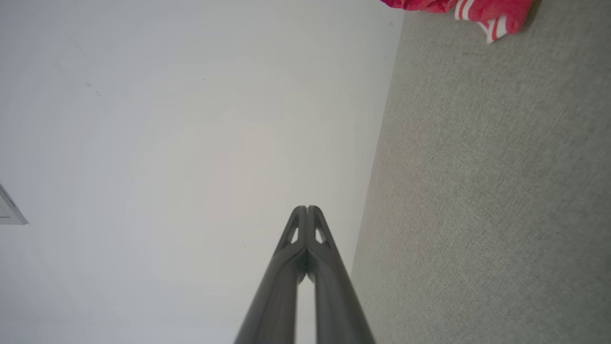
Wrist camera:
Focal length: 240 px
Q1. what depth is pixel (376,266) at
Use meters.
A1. 0.347

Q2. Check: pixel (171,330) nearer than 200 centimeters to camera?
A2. yes

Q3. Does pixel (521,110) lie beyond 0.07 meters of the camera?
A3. yes

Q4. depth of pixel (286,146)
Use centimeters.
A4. 62.9

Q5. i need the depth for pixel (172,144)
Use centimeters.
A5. 61.0

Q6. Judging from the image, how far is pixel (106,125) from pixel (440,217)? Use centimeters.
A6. 74.5

